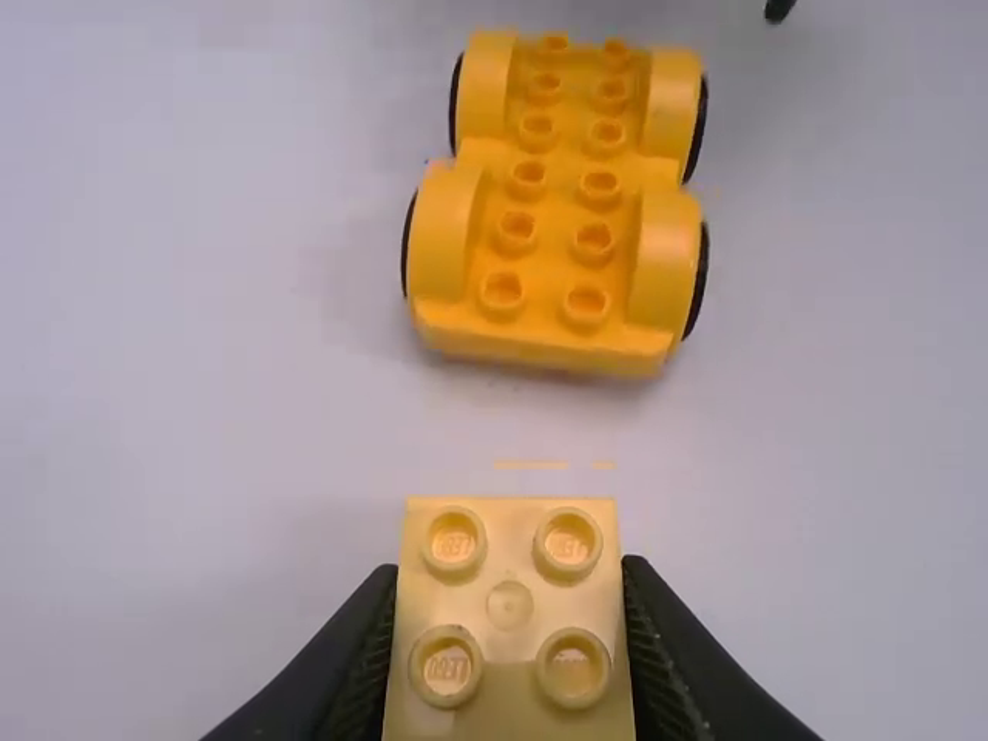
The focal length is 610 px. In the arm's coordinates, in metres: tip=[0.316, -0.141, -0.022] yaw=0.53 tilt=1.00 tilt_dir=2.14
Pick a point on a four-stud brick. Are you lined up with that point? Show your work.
Four-stud brick: at (510, 607)
Where the gripper would land if it went straight down: (510, 595)
Error right in the picture ≈ 0.001 m
Error up in the picture ≈ -0.004 m
Picture right, in the arm's axes = (cos(yaw), sin(yaw)) = (cos(0.53), sin(0.53)) = (0.863, 0.506)
Picture up, in the arm's axes = (-sin(yaw), cos(yaw)) = (-0.506, 0.863)
Move = error right * picture right + error up * picture up = 0.001 * (0.863, 0.506) + (-0.004) * (-0.506, 0.863) = (0.003, -0.003) m
Goal = tip + move = (0.316, -0.141) + (0.003, -0.003) = (0.319, -0.144) m
Length of the move = sqrt(0.003^2 + (-0.003)^2) = 0.004 m
Lined up (within 0.02 m)? 0.004 < 0.02, so yes
